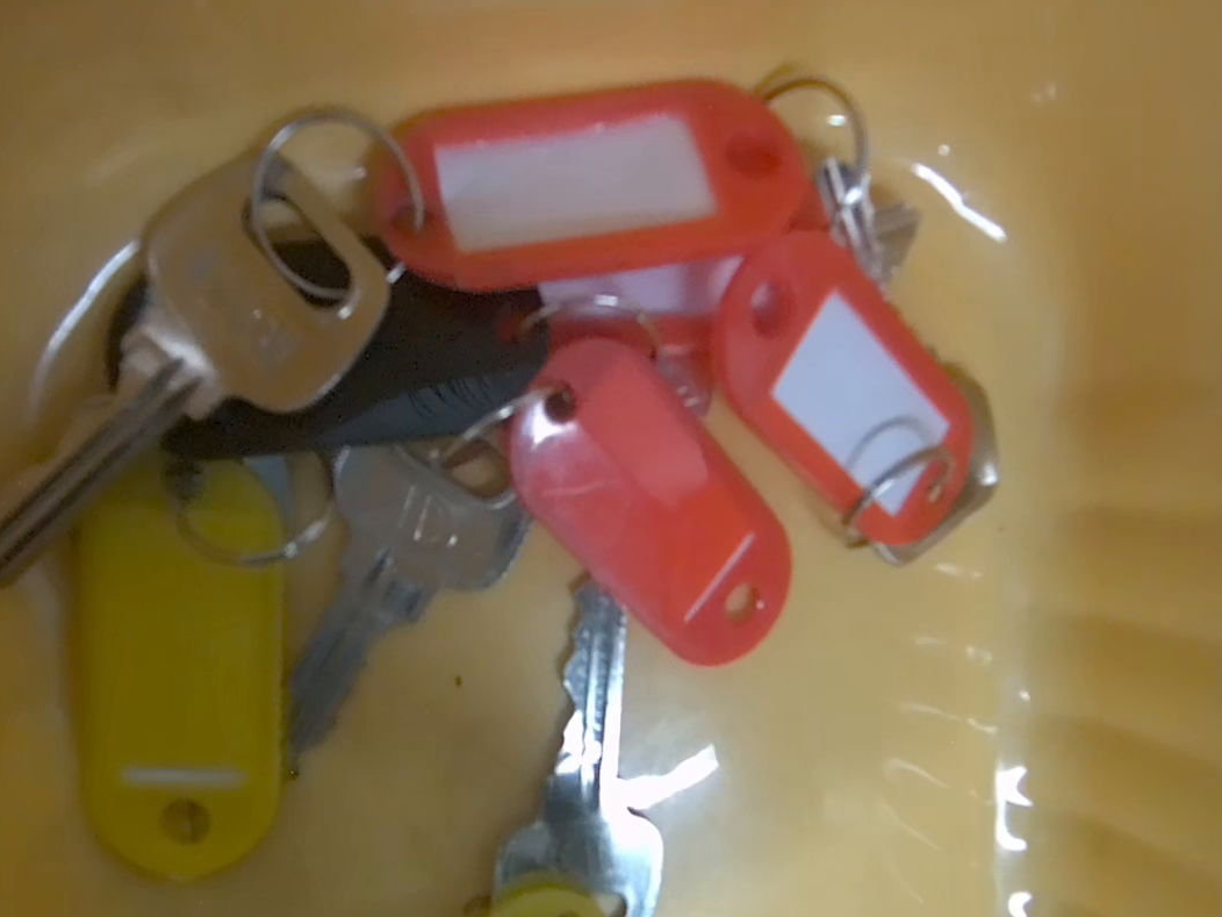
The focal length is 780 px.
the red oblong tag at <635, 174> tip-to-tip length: 5.0 cm
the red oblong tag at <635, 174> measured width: 2.0 cm
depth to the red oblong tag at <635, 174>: 9.0 cm
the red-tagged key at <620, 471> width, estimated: 2.2 cm
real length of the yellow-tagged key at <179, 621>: 4.1 cm
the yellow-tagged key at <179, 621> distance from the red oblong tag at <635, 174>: 7.1 cm
